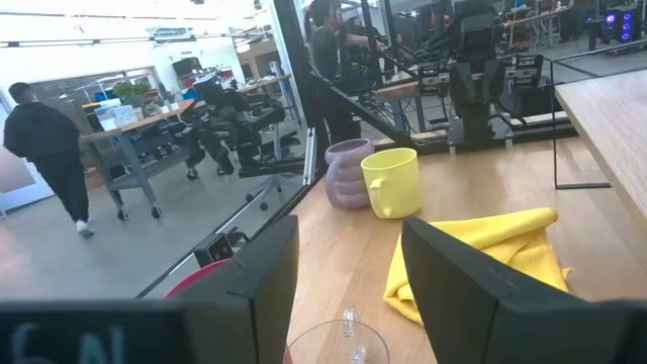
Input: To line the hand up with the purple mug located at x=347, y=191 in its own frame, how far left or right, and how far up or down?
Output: You'd move 2.7 cm to the right and 15.3 cm down.
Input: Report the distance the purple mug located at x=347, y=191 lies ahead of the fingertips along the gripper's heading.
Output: 41.8 cm ahead.
